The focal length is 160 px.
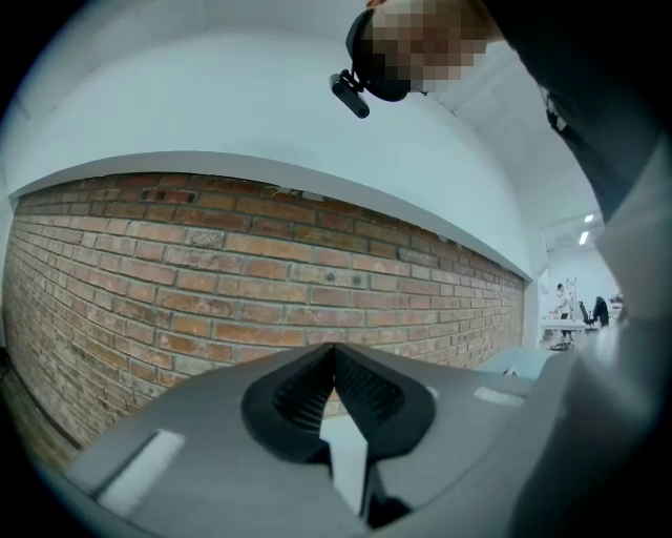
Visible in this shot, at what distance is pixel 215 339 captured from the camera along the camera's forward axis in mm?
326

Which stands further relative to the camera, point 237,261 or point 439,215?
point 439,215

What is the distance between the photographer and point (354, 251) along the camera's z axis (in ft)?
1.595

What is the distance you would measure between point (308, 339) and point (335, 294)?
146 mm

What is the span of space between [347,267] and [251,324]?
0.307 m

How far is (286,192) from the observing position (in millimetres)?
436

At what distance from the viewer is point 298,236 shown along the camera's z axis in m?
0.434

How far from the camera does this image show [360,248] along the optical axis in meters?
0.495

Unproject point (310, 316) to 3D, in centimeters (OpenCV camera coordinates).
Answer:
(-6.6, 13.2, 41.5)

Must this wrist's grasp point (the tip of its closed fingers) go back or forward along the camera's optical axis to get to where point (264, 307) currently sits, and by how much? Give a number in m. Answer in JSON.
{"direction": "forward", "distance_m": 0.270}

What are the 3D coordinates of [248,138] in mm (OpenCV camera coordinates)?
(-200, -303, 279)

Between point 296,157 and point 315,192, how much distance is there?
0.382ft

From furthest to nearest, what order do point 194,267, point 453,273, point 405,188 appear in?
point 453,273, point 405,188, point 194,267

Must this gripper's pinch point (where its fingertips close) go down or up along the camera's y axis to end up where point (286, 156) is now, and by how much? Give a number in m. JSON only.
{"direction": "up", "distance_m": 0.306}

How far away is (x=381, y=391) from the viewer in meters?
0.061

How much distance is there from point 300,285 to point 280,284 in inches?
2.09

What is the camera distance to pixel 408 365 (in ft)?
0.223

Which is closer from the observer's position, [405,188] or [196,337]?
[196,337]

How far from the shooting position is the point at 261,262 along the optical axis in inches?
15.49

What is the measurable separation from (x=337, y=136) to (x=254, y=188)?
279 mm

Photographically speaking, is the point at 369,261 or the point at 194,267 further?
the point at 369,261

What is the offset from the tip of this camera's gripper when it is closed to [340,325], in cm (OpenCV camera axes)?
(0.9, 11.1, 33.0)

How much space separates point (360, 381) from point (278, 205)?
0.462 meters

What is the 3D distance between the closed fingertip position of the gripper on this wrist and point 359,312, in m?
0.371

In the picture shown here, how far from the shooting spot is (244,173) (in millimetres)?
337

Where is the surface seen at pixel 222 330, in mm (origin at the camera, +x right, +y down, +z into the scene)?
(-284, 157, 335)

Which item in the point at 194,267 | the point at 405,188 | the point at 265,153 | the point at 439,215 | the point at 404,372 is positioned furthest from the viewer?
the point at 439,215
